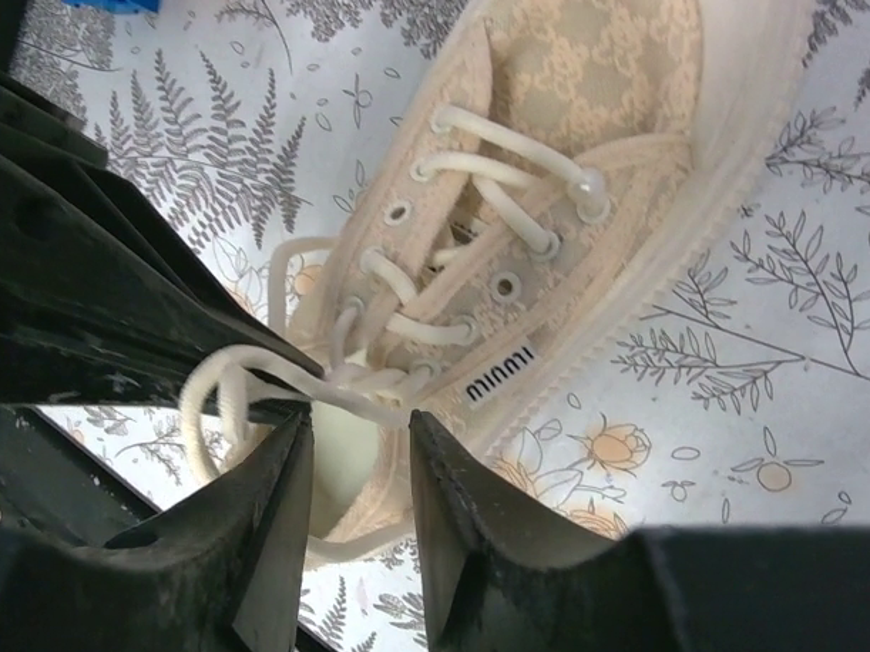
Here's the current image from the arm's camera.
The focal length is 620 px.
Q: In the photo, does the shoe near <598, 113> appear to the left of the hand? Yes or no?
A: No.
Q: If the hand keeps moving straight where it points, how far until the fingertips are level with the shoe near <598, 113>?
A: 0.084 meters.
